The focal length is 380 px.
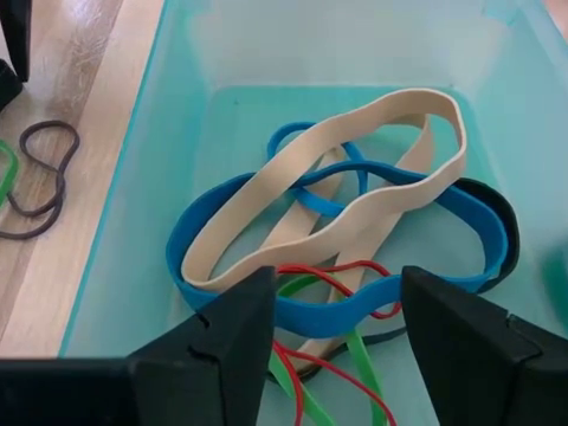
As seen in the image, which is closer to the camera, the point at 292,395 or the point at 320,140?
the point at 292,395

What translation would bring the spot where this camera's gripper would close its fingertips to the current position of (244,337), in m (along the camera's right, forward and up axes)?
(-0.023, -0.037, -0.004)

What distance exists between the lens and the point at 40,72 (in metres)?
0.260

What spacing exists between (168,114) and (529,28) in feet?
0.601

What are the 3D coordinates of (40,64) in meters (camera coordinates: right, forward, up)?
(-0.165, 0.266, 0.101)

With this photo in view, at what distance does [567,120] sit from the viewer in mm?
162

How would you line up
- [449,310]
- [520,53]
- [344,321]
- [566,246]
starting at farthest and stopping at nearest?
[520,53] > [566,246] > [344,321] > [449,310]

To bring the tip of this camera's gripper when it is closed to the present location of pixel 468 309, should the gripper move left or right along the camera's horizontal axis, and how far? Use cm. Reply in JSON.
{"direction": "right", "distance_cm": 2.2}

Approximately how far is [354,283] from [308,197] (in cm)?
4.6

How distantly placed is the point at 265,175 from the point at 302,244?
44 mm

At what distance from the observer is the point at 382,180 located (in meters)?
0.194

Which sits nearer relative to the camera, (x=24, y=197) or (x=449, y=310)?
(x=449, y=310)

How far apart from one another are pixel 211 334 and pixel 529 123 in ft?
0.635

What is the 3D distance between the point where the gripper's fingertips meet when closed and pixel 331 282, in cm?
5.1

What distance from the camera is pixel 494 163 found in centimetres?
21.1

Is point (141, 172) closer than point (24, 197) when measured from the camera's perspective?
Yes

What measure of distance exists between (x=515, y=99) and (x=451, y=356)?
0.578ft

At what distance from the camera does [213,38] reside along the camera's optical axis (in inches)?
8.66

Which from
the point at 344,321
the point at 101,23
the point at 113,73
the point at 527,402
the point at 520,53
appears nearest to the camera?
the point at 527,402

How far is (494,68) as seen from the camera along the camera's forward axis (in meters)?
0.216

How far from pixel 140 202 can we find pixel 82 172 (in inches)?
3.22

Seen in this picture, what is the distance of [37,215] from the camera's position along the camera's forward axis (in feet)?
0.655

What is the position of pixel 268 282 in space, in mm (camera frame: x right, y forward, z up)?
(-4, 94, -17)

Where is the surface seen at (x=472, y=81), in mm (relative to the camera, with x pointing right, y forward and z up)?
(117, 233, 82)

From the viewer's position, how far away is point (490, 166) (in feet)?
0.694

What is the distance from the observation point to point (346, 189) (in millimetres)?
202

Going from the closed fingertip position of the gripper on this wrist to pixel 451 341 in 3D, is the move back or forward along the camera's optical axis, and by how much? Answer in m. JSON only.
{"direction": "back", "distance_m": 0.032}
